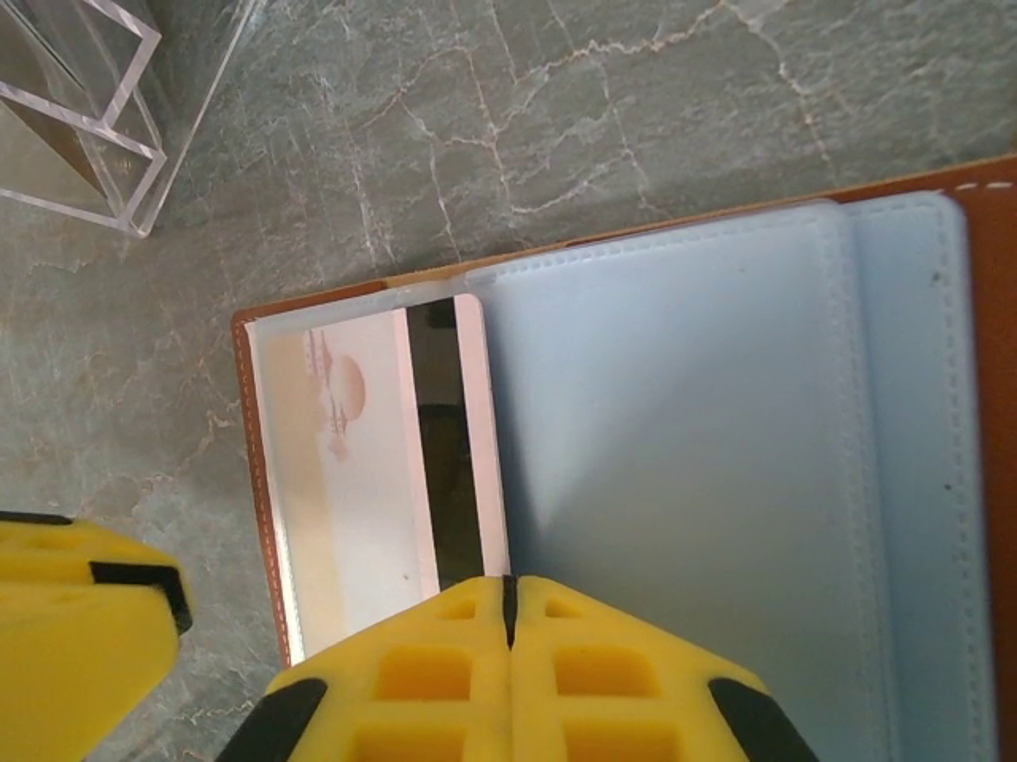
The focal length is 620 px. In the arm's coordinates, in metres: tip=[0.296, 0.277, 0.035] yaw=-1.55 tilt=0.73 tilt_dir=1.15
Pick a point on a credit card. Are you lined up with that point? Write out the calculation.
Credit card: at (358, 478)
Spot straight below the gripper: (562, 579)
Offset right in the picture ≈ -0.048 m
Offset up in the picture ≈ 0.008 m
Picture right, in the arm's axes = (cos(yaw), sin(yaw)) = (cos(-1.55), sin(-1.55)) = (0.021, -1.000)
Picture up, in the arm's axes = (-sin(yaw), cos(yaw)) = (1.000, 0.021)
Move = offset right * picture right + offset up * picture up = -0.048 * (0.021, -1.000) + 0.008 * (1.000, 0.021) = (0.007, 0.048) m
New position = tip + move = (0.296, 0.277) + (0.007, 0.048) = (0.303, 0.325) m
Length of the move = sqrt(0.007^2 + 0.048^2) = 0.049 m
Lined up (within 0.02 m)? 0.049 >= 0.02, so no
